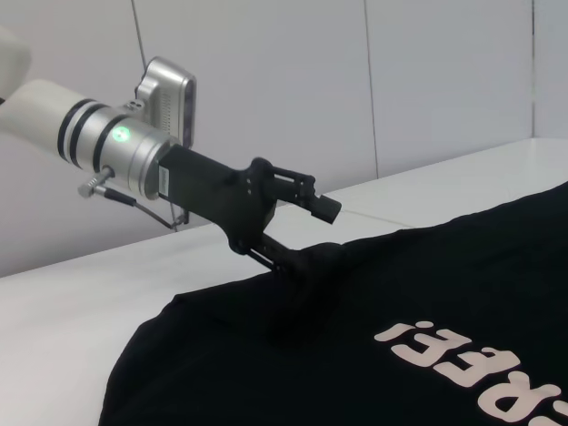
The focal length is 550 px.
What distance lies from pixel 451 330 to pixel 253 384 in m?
0.156

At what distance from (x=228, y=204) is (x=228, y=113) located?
47.5cm

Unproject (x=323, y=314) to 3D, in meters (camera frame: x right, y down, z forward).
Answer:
(0.033, 0.087, 0.470)

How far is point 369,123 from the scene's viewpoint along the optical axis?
1015 millimetres

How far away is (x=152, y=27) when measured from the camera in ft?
2.656

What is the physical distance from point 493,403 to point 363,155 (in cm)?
73.2

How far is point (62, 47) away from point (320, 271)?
50.2cm

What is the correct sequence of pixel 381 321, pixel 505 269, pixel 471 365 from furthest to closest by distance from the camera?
pixel 505 269 → pixel 381 321 → pixel 471 365

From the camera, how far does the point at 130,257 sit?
71.7 cm

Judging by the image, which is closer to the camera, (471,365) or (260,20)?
(471,365)

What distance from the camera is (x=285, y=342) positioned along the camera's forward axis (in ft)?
1.409

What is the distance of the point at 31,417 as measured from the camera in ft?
1.252

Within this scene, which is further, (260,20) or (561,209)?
(260,20)

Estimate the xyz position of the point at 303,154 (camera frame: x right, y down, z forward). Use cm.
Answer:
(3.3, -10.3, 96.4)

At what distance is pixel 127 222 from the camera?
84.2 cm

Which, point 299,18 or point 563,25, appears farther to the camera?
point 563,25

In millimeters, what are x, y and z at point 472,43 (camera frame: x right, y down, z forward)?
(362, -327, 1066)

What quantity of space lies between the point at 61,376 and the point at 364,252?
1.038 feet

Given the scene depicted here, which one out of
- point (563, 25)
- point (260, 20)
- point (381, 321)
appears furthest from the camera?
point (563, 25)

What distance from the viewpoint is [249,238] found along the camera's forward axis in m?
0.449

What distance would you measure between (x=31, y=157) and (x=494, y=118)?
86.4 centimetres

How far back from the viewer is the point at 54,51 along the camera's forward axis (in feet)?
2.489

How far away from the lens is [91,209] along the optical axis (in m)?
0.814
